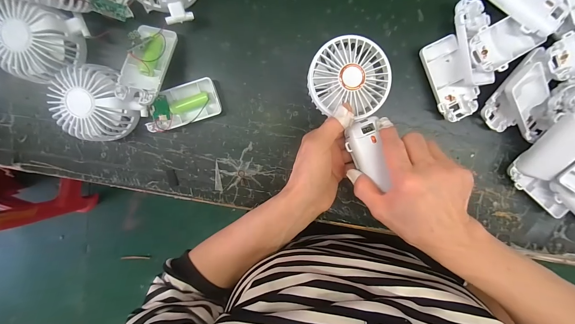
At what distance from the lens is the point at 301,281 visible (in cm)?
22.7

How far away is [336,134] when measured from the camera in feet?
0.814

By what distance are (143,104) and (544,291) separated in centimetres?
42.3

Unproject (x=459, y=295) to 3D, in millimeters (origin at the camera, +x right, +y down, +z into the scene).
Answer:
(152, 118, 225)

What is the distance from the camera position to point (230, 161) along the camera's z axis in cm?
32.9

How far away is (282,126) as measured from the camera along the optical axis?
0.321 m

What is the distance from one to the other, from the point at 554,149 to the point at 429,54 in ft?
0.583

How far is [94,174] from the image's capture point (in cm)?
33.6

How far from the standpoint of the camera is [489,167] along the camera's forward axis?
1.067ft

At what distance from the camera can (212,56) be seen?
31.1 cm

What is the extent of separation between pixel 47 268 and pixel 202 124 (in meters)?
1.495

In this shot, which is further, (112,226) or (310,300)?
(112,226)

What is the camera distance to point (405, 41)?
0.304 meters

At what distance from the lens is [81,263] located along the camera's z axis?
122.0 cm

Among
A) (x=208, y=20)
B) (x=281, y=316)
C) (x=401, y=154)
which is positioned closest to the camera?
(x=281, y=316)

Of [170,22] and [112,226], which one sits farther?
[112,226]

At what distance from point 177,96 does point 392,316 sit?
31.7 cm

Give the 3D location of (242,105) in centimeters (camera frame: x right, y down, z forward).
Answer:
(-5.6, -7.0, 31.9)

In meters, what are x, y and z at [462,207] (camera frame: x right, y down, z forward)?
(0.155, 0.040, 0.226)

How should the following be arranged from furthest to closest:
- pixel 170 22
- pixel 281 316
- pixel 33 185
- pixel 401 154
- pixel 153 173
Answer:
1. pixel 33 185
2. pixel 153 173
3. pixel 170 22
4. pixel 401 154
5. pixel 281 316

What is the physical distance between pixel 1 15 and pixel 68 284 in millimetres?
1494

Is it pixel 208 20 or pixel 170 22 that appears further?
pixel 208 20

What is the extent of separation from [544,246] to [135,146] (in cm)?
55.8
